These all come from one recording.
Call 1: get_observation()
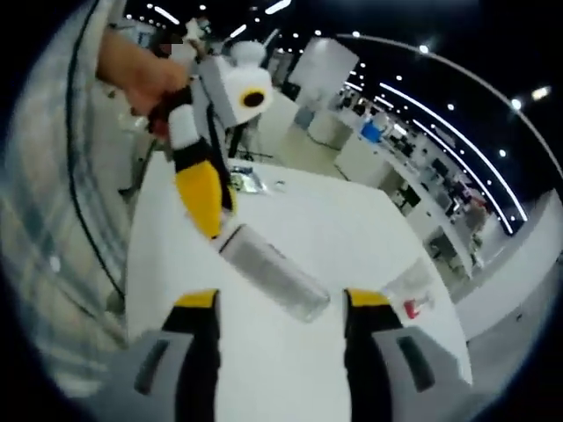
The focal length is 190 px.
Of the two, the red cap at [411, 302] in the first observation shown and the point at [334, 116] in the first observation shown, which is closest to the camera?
the red cap at [411, 302] in the first observation shown

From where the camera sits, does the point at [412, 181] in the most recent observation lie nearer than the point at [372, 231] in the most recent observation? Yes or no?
no

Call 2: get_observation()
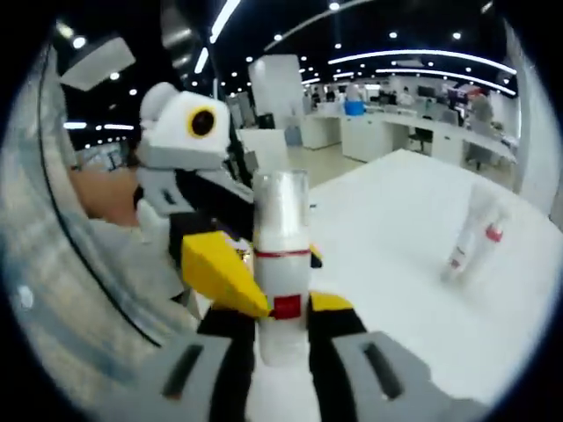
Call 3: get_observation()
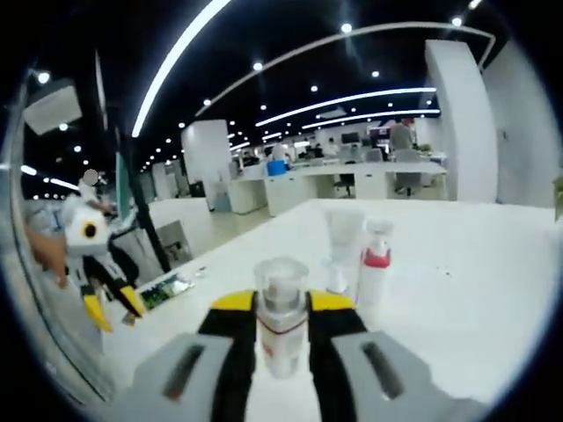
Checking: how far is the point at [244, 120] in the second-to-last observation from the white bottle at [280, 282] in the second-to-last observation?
about 217.0 inches

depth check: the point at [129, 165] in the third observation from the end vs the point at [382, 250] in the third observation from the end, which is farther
the point at [129, 165] in the third observation from the end

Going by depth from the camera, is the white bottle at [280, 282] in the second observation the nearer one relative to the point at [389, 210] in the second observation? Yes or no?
yes

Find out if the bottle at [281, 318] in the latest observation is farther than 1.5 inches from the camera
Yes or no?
yes

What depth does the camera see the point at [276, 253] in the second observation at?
about 3.2 inches

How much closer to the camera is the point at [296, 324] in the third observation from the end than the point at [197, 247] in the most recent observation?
65.7 inches

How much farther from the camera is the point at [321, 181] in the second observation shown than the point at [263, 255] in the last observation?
69.7 inches

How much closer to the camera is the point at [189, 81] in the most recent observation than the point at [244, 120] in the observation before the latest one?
94.4 inches

